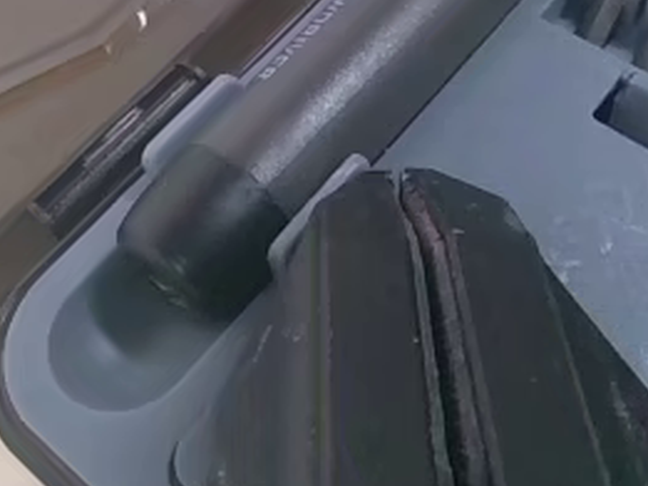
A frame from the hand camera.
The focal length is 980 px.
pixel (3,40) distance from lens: 14.9cm
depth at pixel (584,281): 10.6cm
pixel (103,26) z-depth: 14.9cm
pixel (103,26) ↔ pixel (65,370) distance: 6.1cm
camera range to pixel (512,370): 6.6cm
